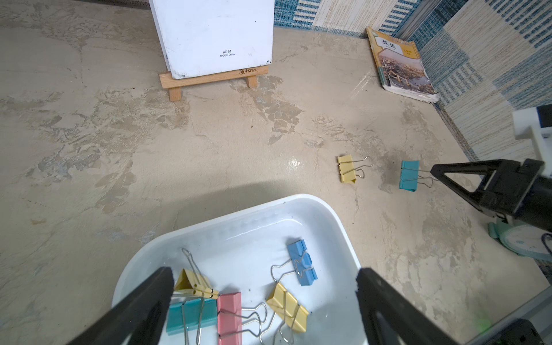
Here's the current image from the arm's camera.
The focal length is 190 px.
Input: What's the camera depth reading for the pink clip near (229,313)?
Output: 217 mm
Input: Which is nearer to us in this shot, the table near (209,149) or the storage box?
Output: the storage box
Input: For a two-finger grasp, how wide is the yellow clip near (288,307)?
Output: 27 mm
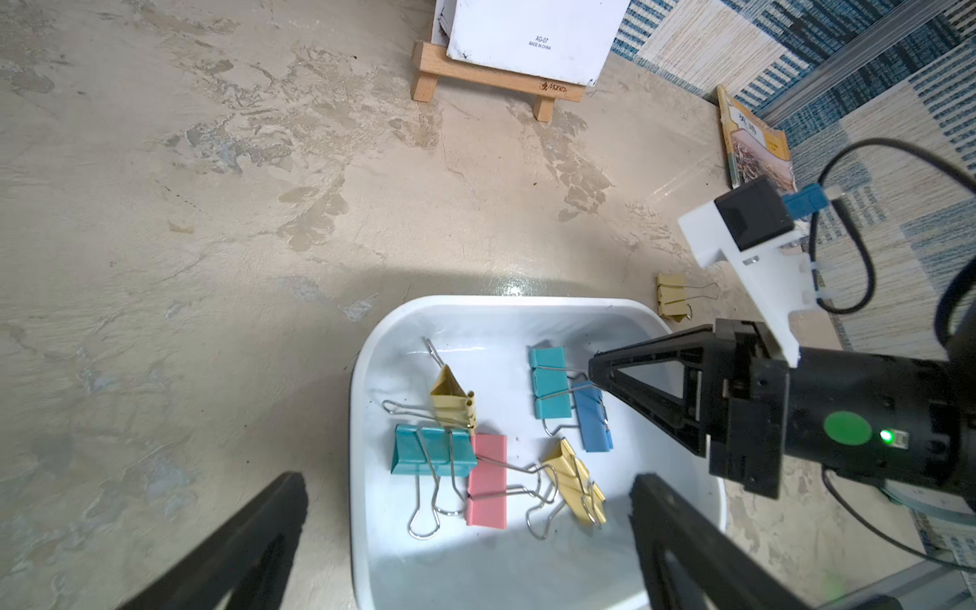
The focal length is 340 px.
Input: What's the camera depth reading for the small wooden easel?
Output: 323 mm
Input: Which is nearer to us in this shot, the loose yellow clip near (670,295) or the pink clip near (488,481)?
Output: the pink clip
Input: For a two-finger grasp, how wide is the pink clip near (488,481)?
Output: 26 mm
